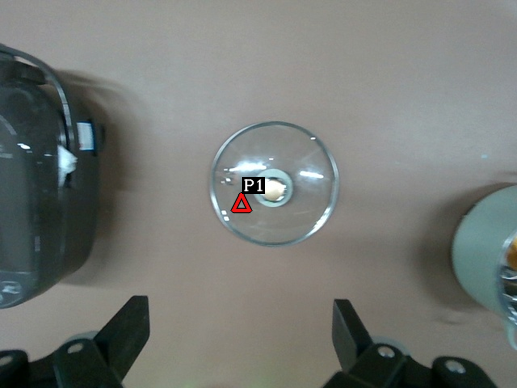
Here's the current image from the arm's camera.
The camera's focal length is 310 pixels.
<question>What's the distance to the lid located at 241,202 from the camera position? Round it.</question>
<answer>0.60 m</answer>
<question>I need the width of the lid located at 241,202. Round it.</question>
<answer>0.24 m</answer>
